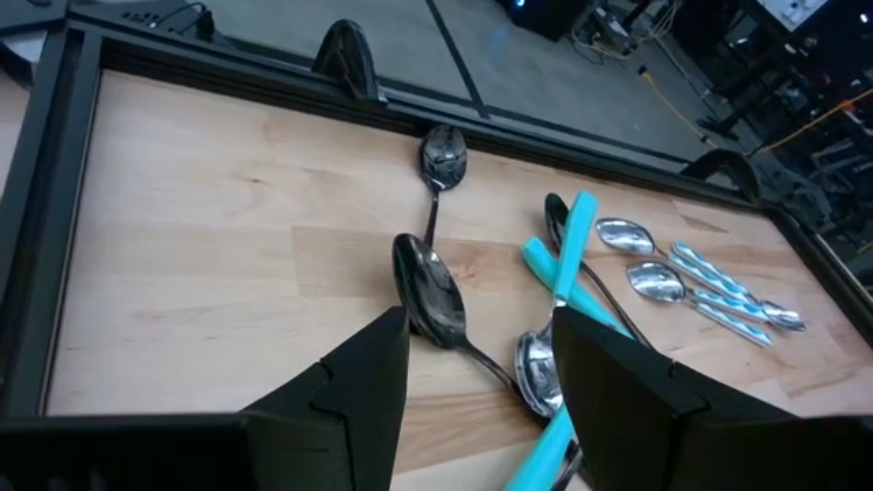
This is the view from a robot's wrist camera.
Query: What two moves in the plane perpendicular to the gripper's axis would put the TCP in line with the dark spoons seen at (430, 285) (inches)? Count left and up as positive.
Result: [0.6, -1.6]
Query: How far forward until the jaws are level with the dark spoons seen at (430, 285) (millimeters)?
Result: 114
